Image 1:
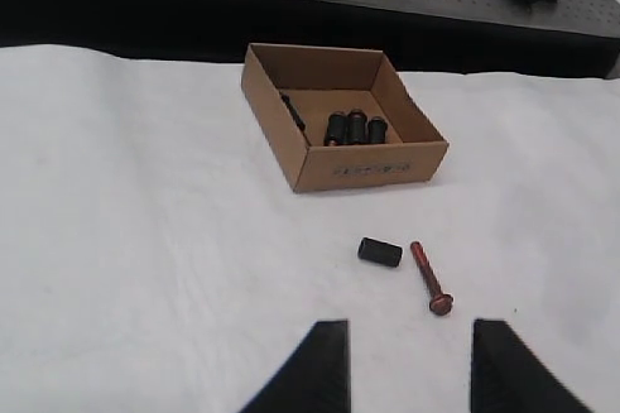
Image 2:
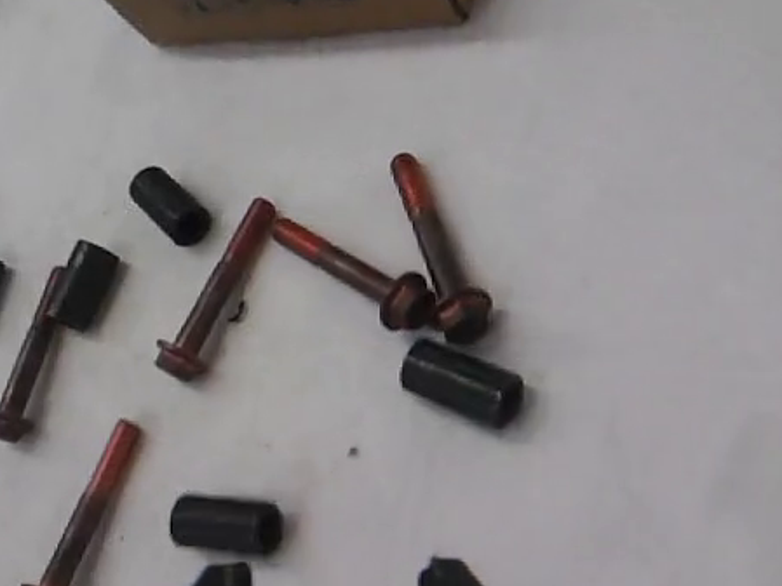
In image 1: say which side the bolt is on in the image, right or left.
right
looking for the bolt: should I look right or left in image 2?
left
